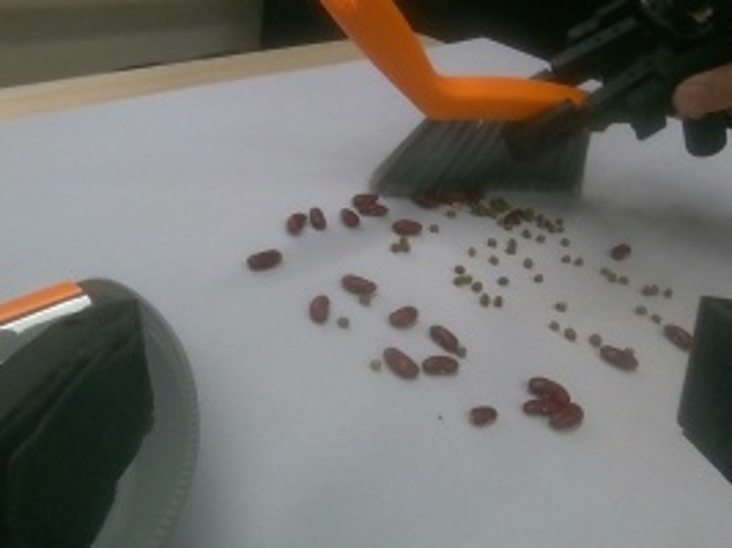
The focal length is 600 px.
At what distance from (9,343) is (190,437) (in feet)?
0.314

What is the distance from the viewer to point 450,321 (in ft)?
0.884

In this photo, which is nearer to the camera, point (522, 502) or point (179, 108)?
point (522, 502)

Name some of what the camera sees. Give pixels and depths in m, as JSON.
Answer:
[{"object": "brush handle", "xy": [393, 47], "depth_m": 0.281}]

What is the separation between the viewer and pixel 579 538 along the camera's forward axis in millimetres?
192

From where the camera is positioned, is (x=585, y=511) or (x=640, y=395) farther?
(x=640, y=395)

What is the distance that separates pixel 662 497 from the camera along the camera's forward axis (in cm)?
21.0

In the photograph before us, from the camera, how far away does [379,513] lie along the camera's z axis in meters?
0.188

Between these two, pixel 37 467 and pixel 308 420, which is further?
pixel 308 420

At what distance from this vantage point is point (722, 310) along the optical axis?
0.082 meters

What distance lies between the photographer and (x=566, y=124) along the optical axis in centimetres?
31.9

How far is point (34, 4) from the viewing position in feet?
4.294

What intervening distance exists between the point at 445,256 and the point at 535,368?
3.26 inches

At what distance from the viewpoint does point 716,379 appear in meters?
0.083

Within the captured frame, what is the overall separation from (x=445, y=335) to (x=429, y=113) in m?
0.123

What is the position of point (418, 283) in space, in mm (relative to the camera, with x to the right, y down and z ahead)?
(25, 5, 288)

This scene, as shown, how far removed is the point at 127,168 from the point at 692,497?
0.312 metres

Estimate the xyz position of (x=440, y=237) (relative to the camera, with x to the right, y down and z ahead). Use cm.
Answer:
(4.0, -2.0, 32.6)
